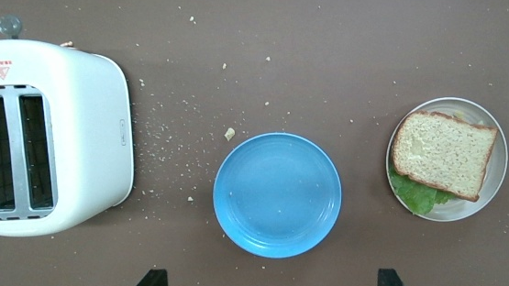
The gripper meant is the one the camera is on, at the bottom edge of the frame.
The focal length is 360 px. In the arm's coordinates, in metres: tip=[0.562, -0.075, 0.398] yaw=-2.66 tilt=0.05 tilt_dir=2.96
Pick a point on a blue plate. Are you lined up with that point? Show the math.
Blue plate: pixel (278, 192)
Going straight down, the gripper lands at: (280, 152)
Gap right in the picture ≈ -0.005 m
Gap up in the picture ≈ -0.064 m
Picture right, in the arm's axes = (cos(yaw), sin(yaw)) = (cos(-2.66), sin(-2.66)) = (-0.886, -0.463)
Picture up, in the arm's axes = (-sin(yaw), cos(yaw)) = (0.463, -0.886)
Move = gap right · picture right + gap up · picture up = -0.005 · (-0.886, -0.463) + (-0.064) · (0.463, -0.886) = (-0.025, 0.059) m
Target = tip + move = (0.562, -0.075) + (-0.025, 0.059) = (0.537, -0.016) m
Distance to move = √((-0.025)² + 0.059²) = 0.064 m
Lined up (within 0.02 m)? 0.064 ≥ 0.02, so no
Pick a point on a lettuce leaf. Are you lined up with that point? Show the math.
Lettuce leaf: pixel (420, 197)
Going straight down, the gripper lands at: (280, 152)
Gap right in the picture ≈ 0.213 m
Gap up in the picture ≈ -0.071 m
Picture right, in the arm's axes = (cos(yaw), sin(yaw)) = (cos(-2.66), sin(-2.66)) = (-0.886, -0.463)
Picture up, in the arm's axes = (-sin(yaw), cos(yaw)) = (0.463, -0.886)
Move = gap right · picture right + gap up · picture up = 0.213 · (-0.886, -0.463) + (-0.071) · (0.463, -0.886) = (-0.222, -0.036) m
Target = tip + move = (0.562, -0.075) + (-0.222, -0.036) = (0.340, -0.111) m
Distance to move = √((-0.222)² + (-0.036)²) = 0.225 m
Lined up (within 0.02 m)? 0.225 ≥ 0.02, so no
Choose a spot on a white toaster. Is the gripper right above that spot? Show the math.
White toaster: pixel (66, 136)
Going straight down, the gripper lands at: (280, 152)
Gap right in the picture ≈ -0.235 m
Gap up in the picture ≈ 0.047 m
Picture right, in the arm's axes = (cos(yaw), sin(yaw)) = (cos(-2.66), sin(-2.66)) = (-0.886, -0.463)
Picture up, in the arm's axes = (-sin(yaw), cos(yaw)) = (0.463, -0.886)
Move = gap right · picture right + gap up · picture up = -0.235 · (-0.886, -0.463) + 0.047 · (0.463, -0.886) = (0.230, 0.067) m
Target = tip + move = (0.562, -0.075) + (0.230, 0.067) = (0.792, -0.008) m
Distance to move = √(0.230² + 0.067²) = 0.240 m
Lined up (within 0.02 m)? 0.240 ≥ 0.02, so no
